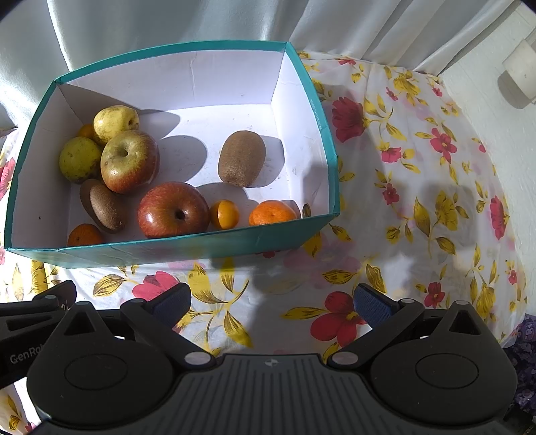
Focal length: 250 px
which direction does the small orange fruit at pixel (268, 212) need to be dragged to reach the red apple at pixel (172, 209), right or left? Format: JSON
Answer:
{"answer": "left"}
Is the kiwi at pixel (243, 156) wider than a width of 70 mm? Format: JSON
Answer:
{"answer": false}
the spot where the small orange fruit at pixel (268, 212) is: what camera-relative move (left/right, up/down, forward/back) gets the box at pixel (192, 94) there? Measure in mm. Positive means right and up and forward. Format: JSON
Answer:
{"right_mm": 97, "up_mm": -154, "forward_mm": -36}
Given the location of the red apple at pixel (172, 209), what camera-frame translation (left/right, up/down, forward/back) would bring the kiwi at pixel (243, 156) to it? Measure in mm. Count right and up and forward as positive. Format: JSON
Answer:
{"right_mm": -58, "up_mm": -57, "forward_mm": -41}
